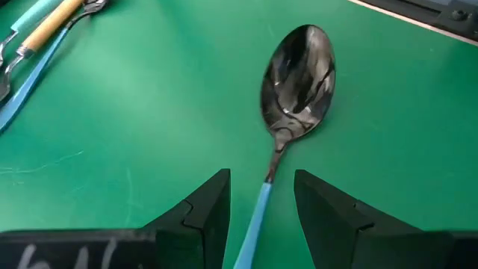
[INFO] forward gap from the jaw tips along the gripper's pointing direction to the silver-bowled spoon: 0.04 m
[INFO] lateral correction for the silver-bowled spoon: Right by 0.02 m
